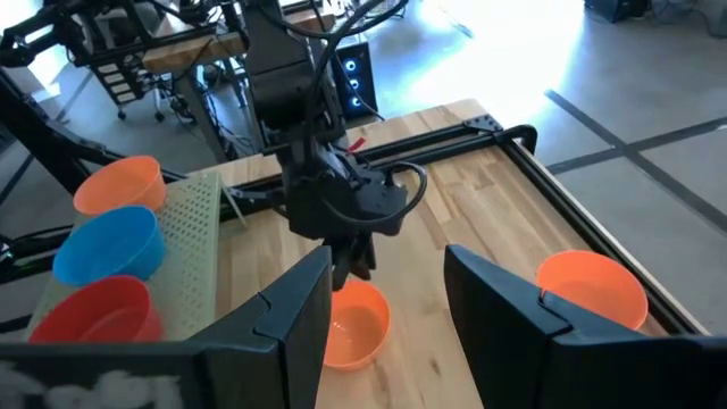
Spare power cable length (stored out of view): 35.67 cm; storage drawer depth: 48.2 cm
(1) What's the remaining forward stroke to the orange bowl at (353, 324)? Tell me briefly.
Solution: Close to 32.4cm.
(2) Work out how much the end effector should move sideways and vertically to point at the orange bowl at (353, 324). Tell me briefly.
Solution: 2.2cm left and 28.0cm down in the end effector's frame.
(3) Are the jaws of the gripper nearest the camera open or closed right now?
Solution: They're open
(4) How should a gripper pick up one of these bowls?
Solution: Pinch it gently by the rim
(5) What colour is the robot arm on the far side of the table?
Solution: Black
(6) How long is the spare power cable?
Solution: The spare power cable is 35.67 cm long.
